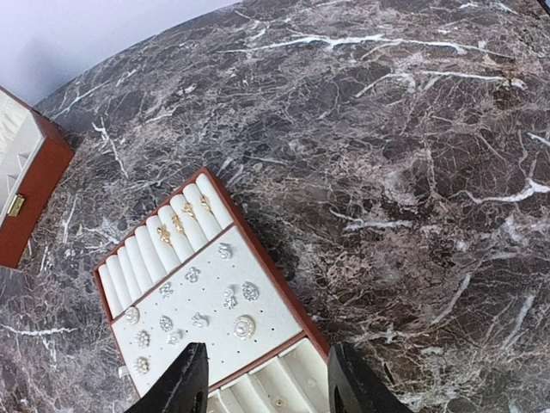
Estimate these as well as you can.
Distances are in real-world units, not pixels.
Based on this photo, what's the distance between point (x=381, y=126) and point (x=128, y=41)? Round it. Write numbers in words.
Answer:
fifty centimetres
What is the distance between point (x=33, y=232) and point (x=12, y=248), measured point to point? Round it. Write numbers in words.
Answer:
five centimetres
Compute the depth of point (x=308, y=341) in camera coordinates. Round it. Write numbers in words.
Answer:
seventeen centimetres
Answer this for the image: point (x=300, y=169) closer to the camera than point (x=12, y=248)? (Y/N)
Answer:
Y
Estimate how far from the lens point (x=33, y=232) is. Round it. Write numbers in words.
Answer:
thirty-seven centimetres
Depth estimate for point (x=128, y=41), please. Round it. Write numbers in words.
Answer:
forty-six centimetres
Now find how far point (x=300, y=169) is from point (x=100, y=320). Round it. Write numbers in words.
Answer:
twenty-five centimetres
